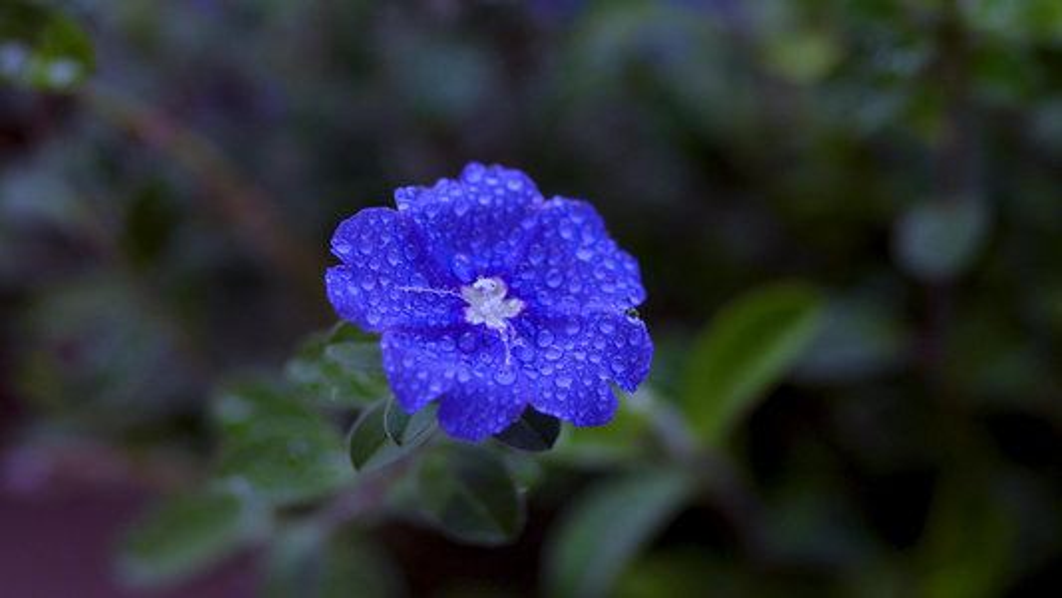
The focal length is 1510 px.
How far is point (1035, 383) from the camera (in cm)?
16.7
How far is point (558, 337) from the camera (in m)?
0.101
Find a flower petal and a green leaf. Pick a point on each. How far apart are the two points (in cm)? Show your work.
Flower petal: at (473, 220), depth ≈ 10.2 cm
Green leaf: at (746, 355), depth ≈ 14.7 cm
Offset in the image plane ≈ 2.7 cm
Depth offset = 14.7 - 10.2 = 4.5 cm
Distance = sqrt(offset in the image plane^2 + depth offset^2) = sqrt(2.7^2 + 4.5^2) = 5.2 cm
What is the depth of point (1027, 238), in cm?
17.4
